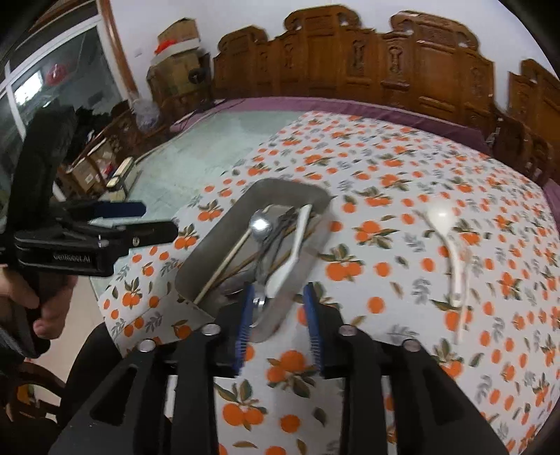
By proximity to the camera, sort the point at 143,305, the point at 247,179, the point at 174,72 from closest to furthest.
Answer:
the point at 143,305, the point at 247,179, the point at 174,72

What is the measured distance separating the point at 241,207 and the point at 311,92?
1.263 m

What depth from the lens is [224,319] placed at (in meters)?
0.087

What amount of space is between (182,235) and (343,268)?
27.1cm

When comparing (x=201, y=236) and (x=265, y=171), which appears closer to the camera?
(x=201, y=236)

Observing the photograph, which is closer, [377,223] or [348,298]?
[348,298]

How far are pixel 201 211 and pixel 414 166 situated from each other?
0.437 meters

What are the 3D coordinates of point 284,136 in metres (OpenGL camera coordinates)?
(0.014, 0.268, -0.536)

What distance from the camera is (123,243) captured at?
0.114 m

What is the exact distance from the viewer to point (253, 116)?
71.7 centimetres

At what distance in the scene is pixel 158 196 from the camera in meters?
0.477

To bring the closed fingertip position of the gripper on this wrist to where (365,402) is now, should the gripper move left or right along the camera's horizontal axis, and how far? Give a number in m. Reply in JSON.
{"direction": "right", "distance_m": 0.023}

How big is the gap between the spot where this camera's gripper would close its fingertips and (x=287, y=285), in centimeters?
8.7

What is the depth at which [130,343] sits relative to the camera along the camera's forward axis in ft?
0.754

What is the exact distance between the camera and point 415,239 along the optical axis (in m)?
0.260

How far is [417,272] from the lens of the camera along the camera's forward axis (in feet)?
0.753

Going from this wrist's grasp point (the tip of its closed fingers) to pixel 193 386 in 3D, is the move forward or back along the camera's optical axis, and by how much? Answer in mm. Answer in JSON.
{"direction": "back", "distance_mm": 81}

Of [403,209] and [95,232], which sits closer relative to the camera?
[95,232]

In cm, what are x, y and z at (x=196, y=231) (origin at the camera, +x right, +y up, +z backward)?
(-14.0, 0.8, -35.3)

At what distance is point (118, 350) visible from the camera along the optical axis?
8.77 inches

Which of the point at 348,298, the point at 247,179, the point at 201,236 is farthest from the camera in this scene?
the point at 247,179

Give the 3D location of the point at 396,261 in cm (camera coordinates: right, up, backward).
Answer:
(15.0, -3.3, -24.6)

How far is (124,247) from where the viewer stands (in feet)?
0.381

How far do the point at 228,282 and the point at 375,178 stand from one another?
12.10 inches

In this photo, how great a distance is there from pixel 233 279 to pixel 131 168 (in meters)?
0.591

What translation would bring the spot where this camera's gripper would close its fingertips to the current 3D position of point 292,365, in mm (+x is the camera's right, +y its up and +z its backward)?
(13, -97, -65)

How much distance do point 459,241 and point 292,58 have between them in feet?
4.834
